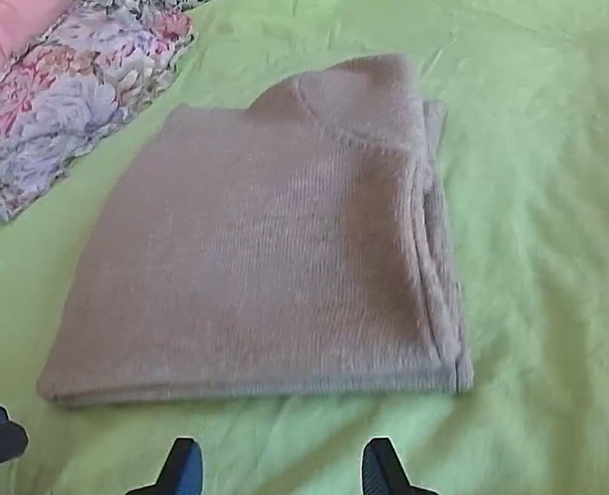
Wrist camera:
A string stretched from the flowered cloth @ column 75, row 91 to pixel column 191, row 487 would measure sixty-nine centimetres.
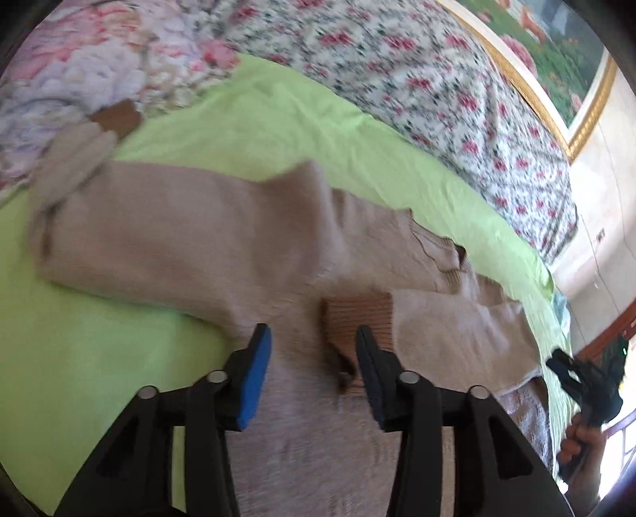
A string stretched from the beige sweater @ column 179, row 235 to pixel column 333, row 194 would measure sixteen centimetres.
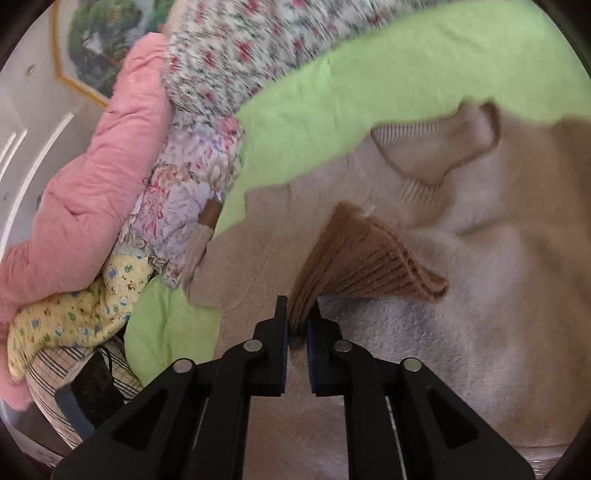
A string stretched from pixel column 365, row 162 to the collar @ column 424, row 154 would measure six centimetres.
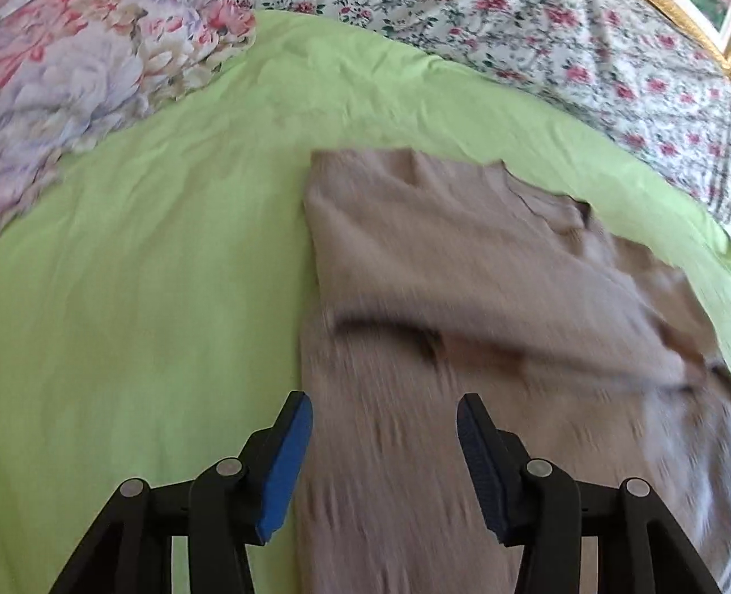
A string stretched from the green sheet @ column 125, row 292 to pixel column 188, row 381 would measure seven centimetres.
